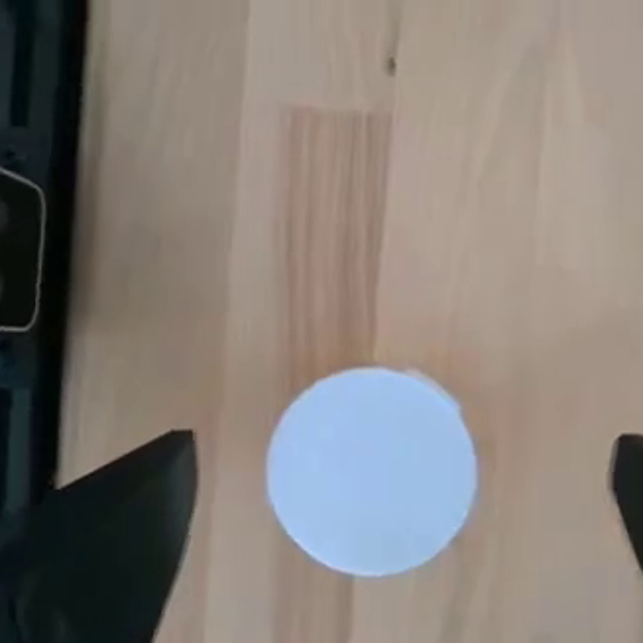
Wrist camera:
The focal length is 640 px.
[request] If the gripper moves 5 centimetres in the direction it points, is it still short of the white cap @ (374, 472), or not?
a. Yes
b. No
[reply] b
